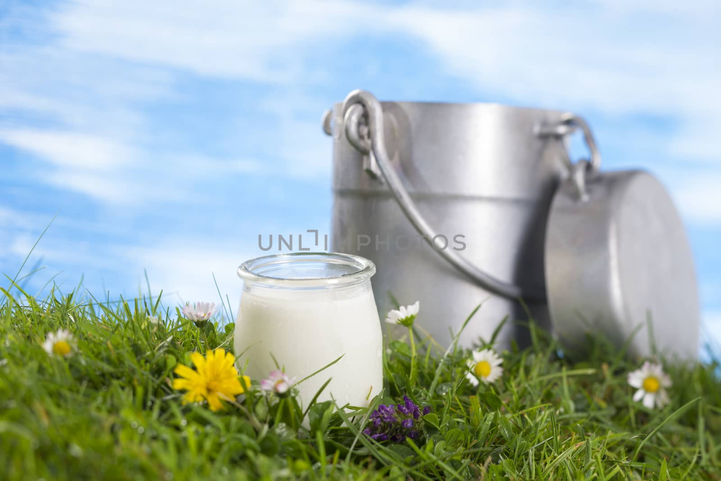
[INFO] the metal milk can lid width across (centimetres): 10.0
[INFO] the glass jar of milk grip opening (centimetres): 7.2
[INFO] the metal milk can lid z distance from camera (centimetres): 62.4
